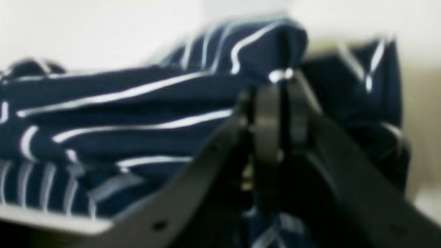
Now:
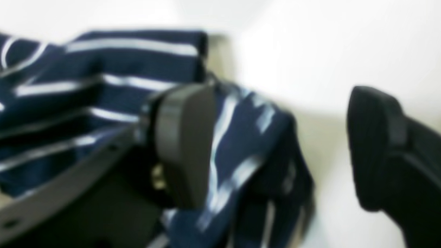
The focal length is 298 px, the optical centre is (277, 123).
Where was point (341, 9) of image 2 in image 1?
[347, 15]
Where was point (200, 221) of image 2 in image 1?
hidden
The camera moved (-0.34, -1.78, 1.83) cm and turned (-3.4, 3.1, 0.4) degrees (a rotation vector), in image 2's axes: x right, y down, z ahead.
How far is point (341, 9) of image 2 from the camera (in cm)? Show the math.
Same point in image 1: (347, 15)
Lens distortion: small
With the camera's turn undone = (347, 15) rotated by (3.4, -3.1, -0.4) degrees = (331, -5)
Disparity in y = -5 − 9 = -14 px
Pixels from centre = -5 − 123 = -128 px
Depth = (focal length × move down − pixels from centre × move ahead) / disparity = (298 × (-1.78) − (-128) × 1.83) / (-14) = (-530.44 − (-234.24)) / (-14) = -296.2 / (-14) = 21.2 cm
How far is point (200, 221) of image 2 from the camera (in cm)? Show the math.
Same point in image 1: hidden, so can't triangulate
Depth ≈ 19.4 cm
